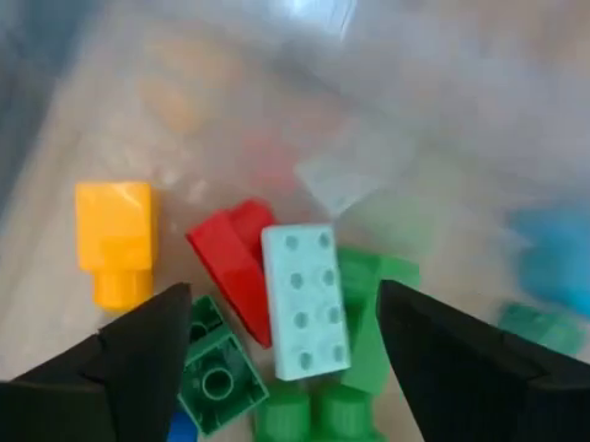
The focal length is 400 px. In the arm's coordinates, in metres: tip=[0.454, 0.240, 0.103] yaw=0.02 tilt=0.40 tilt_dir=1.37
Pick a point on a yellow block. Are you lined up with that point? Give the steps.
Yellow block: pixel (113, 240)
Where the gripper would land: (255, 274)
Error right in the picture ≈ -0.062 m
Error up in the picture ≈ 0.016 m
Picture right, in the arm's axes = (cos(yaw), sin(yaw)) = (cos(0.02), sin(0.02)) = (1.000, 0.020)
Picture up, in the arm's axes = (-sin(yaw), cos(yaw)) = (-0.020, 1.000)
Move = error right × picture right + error up × picture up = -0.062 × (1.000, 0.020) + 0.016 × (-0.020, 1.000) = (-0.062, 0.015) m
Target = tip + move = (0.454, 0.240) + (-0.062, 0.015) = (0.392, 0.255) m
Distance to move = √((-0.062)² + 0.015²) = 0.064 m
Lined up (within 0.02 m)? 0.064 ≥ 0.02, so no
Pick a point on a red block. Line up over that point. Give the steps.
Red block: pixel (231, 251)
Where the gripper would land: (255, 274)
Error right in the picture ≈ -0.011 m
Error up in the picture ≈ 0.010 m
Picture right, in the arm's axes = (cos(yaw), sin(yaw)) = (cos(0.02), sin(0.02)) = (1.000, 0.020)
Picture up, in the arm's axes = (-sin(yaw), cos(yaw)) = (-0.020, 1.000)
Move = error right × picture right + error up × picture up = -0.011 × (1.000, 0.020) + 0.010 × (-0.020, 1.000) = (-0.011, 0.010) m
Target = tip + move = (0.454, 0.240) + (-0.011, 0.010) = (0.443, 0.250) m
Distance to move = √((-0.011)² + 0.010²) = 0.015 m
Lined up to begin with (within 0.02 m)? 0.015 < 0.02, so yes
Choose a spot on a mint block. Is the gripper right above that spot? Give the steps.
Mint block: pixel (304, 301)
Where the gripper would land: (255, 274)
Error right in the picture ≈ 0.020 m
Error up in the picture ≈ -0.010 m
Picture right, in the arm's axes = (cos(yaw), sin(yaw)) = (cos(0.02), sin(0.02)) = (1.000, 0.020)
Picture up, in the arm's axes = (-sin(yaw), cos(yaw)) = (-0.020, 1.000)
Move = error right × picture right + error up × picture up = 0.020 × (1.000, 0.020) + (-0.010) × (-0.020, 1.000) = (0.020, -0.010) m
Target = tip + move = (0.454, 0.240) + (0.020, -0.010) = (0.474, 0.230) m
Distance to move = √(0.020² + (-0.010)²) = 0.022 m
Lined up (within 0.02 m)? 0.022 ≥ 0.02, so no
